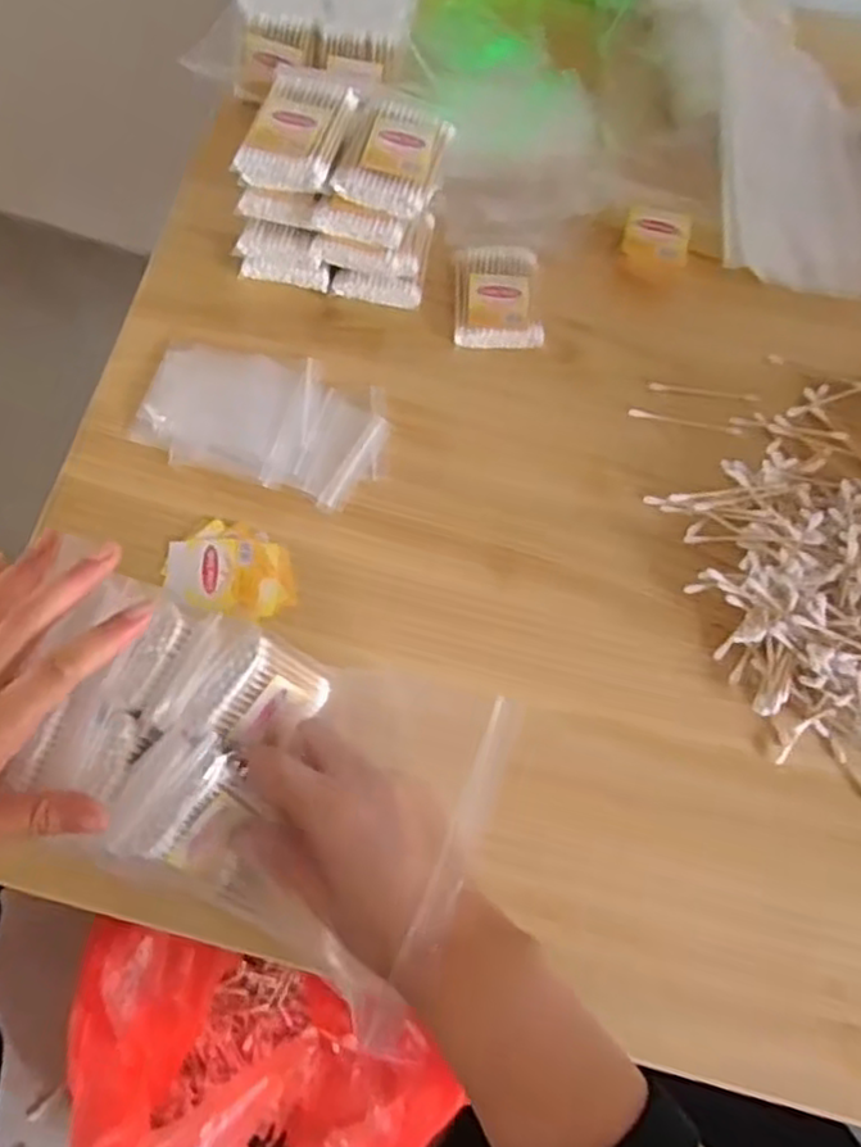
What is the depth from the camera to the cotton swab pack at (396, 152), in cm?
51.8
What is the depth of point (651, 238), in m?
0.574
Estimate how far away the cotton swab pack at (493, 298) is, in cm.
56.4
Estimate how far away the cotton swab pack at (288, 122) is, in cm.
52.8
